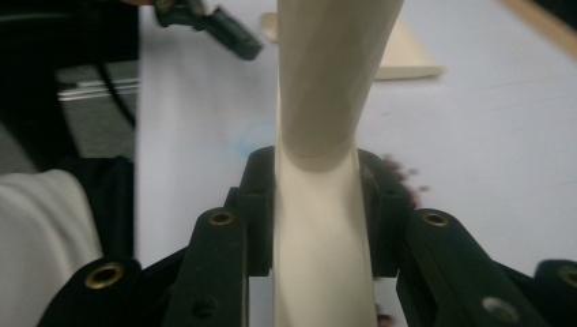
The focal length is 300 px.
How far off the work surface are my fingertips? The tips are 9.9 cm up.
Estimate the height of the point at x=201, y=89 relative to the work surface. Its height is 0.0 cm.
